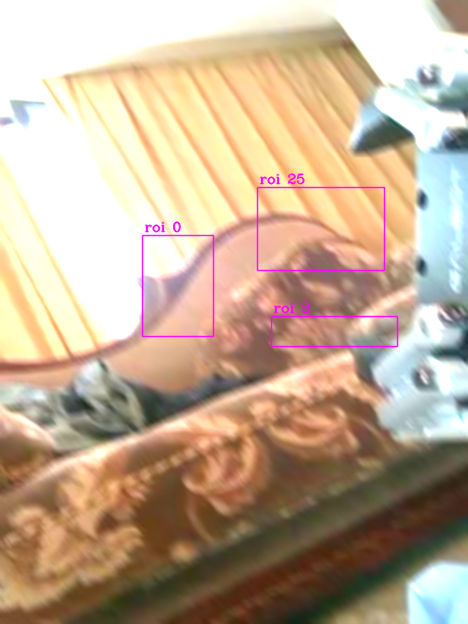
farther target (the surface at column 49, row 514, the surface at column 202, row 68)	the surface at column 202, row 68
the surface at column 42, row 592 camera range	0.77 meters
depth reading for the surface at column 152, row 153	2.73 meters
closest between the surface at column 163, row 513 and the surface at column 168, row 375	the surface at column 163, row 513
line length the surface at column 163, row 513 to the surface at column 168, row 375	0.95 meters
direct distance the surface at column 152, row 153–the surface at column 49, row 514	2.35 meters
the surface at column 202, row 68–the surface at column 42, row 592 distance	3.04 meters
